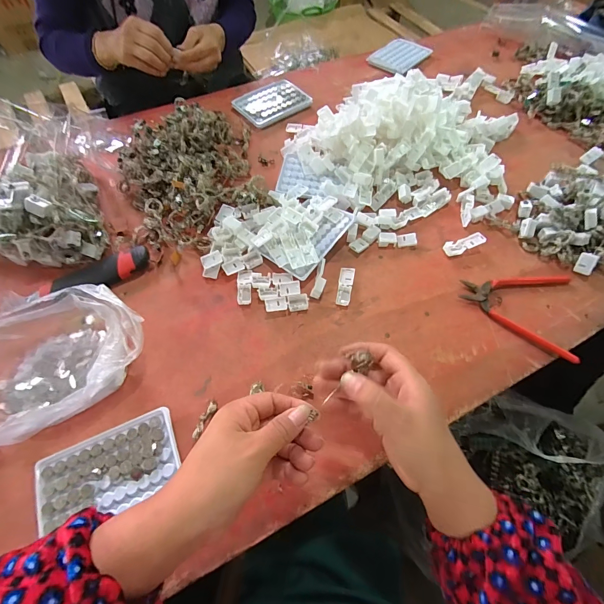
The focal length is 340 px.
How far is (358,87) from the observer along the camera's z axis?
619 millimetres

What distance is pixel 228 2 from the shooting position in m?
0.77

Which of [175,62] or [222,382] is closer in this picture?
[222,382]

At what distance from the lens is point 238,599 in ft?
1.25

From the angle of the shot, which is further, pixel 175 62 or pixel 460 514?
pixel 175 62

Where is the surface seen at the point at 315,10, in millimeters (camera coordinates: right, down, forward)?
(64, -1432, 1652)

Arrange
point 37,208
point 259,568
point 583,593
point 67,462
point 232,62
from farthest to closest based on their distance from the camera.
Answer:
point 232,62 → point 37,208 → point 259,568 → point 67,462 → point 583,593

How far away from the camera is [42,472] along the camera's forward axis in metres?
0.32

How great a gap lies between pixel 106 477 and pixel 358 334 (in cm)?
30.6

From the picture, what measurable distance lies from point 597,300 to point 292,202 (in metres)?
0.43

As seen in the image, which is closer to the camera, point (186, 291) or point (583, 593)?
point (583, 593)

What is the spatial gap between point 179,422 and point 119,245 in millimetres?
269

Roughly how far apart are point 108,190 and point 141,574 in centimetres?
52.7

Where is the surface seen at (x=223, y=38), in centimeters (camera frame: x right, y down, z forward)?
(-16.4, -55.3, 70.5)

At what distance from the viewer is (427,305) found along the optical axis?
1.433 ft

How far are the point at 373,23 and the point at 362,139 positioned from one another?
1.72 m

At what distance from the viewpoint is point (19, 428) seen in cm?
32.8

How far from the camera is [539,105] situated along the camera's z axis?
62.2 cm

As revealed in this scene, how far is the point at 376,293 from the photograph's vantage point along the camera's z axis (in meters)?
0.45

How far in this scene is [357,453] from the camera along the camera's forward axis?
352 millimetres

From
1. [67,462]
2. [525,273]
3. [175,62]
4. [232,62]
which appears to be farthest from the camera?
[232,62]

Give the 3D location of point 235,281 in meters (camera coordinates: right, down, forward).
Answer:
(-0.090, -0.028, 0.454)

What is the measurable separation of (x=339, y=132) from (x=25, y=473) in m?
0.59
